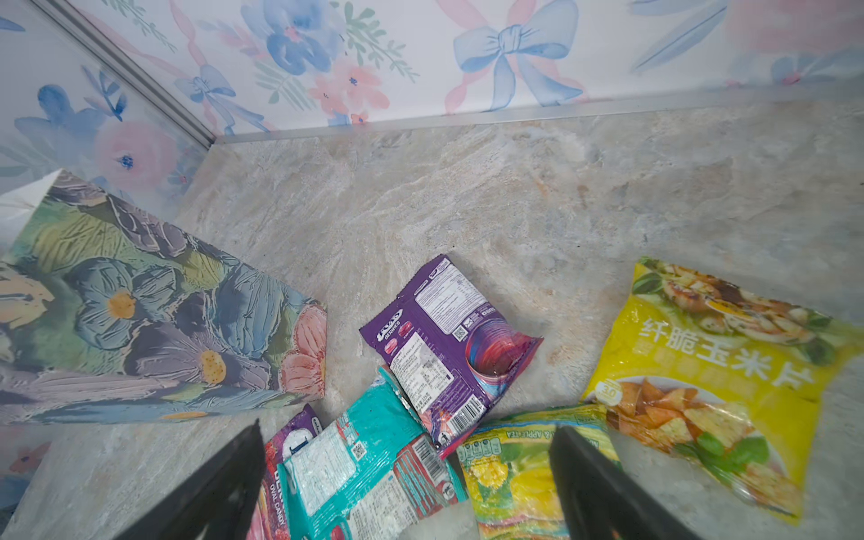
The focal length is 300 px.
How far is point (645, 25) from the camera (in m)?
0.323
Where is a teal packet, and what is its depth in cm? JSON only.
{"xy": [367, 479], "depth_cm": 27.3}
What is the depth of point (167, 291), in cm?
22.0
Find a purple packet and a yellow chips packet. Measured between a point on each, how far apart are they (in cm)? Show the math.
Purple packet: pixel (454, 353), depth: about 29.1 cm
Yellow chips packet: pixel (721, 362), depth: about 21.2 cm
Gap in the image plane: about 17.7 cm
Depth gap = 29.1 - 21.2 = 7.9 cm
Total distance = sqrt(gap in the image plane^2 + depth gap^2) = sqrt(17.7^2 + 7.9^2) = 19.4 cm
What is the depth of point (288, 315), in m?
0.337
